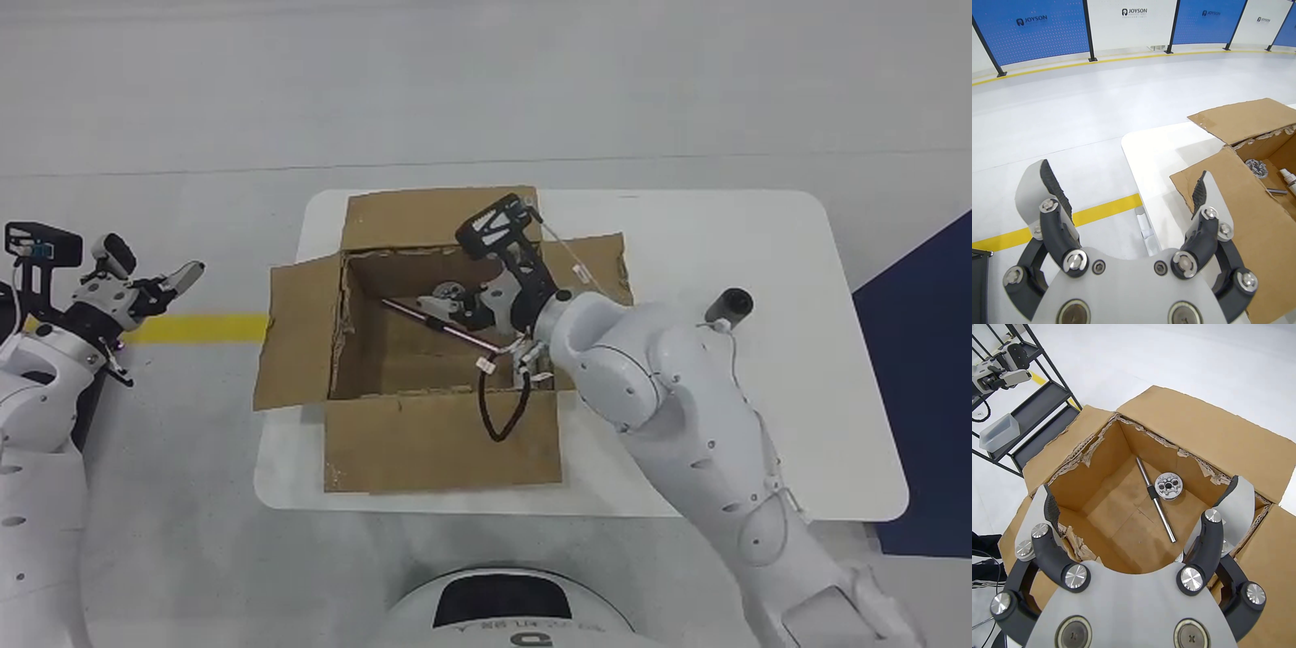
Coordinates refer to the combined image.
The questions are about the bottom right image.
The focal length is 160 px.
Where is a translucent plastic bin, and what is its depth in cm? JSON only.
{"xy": [999, 432], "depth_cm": 111.3}
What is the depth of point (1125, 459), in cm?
44.8
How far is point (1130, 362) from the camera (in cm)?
174.9
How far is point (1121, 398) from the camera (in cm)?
154.1
